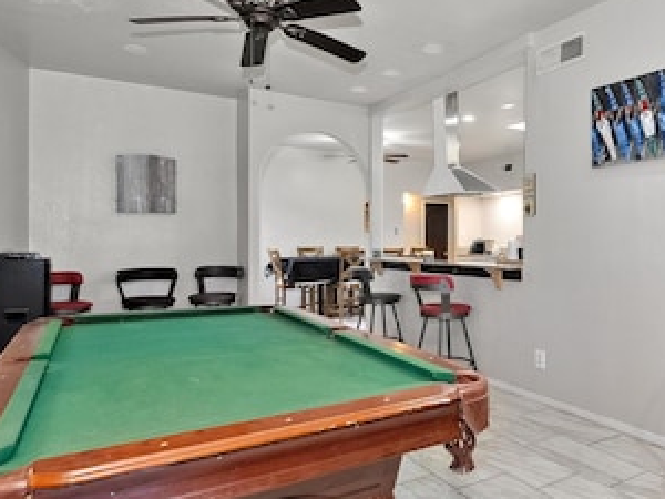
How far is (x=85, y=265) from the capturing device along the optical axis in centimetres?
579

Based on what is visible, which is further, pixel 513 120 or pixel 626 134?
pixel 513 120

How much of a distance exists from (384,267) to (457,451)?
4.14 m

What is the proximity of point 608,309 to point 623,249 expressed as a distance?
1.28 feet

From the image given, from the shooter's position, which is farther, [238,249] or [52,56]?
[238,249]

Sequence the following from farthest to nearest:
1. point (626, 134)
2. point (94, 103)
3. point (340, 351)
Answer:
point (94, 103) > point (626, 134) > point (340, 351)

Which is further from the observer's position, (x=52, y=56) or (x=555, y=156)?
(x=52, y=56)

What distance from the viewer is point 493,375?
3946 millimetres

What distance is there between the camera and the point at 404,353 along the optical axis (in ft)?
5.32

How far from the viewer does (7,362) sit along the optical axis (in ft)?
6.13

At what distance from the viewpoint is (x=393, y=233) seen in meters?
9.46

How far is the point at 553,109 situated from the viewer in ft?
11.1

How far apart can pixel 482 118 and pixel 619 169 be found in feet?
12.7

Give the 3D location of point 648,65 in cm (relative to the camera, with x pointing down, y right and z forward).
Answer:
(-107, 183, 267)

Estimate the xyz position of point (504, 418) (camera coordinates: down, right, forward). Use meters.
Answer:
(1.09, 1.13, 3.17)

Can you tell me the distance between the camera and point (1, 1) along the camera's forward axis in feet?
13.3

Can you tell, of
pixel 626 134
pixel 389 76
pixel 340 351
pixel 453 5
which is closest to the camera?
pixel 340 351

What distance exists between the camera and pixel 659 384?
257 cm

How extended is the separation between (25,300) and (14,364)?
2672mm

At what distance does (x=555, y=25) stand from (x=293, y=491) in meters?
3.40

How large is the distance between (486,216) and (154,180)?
626 cm

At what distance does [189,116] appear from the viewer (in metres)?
6.07

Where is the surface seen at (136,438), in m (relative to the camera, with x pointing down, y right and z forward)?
(0.38, -0.37, 1.18)
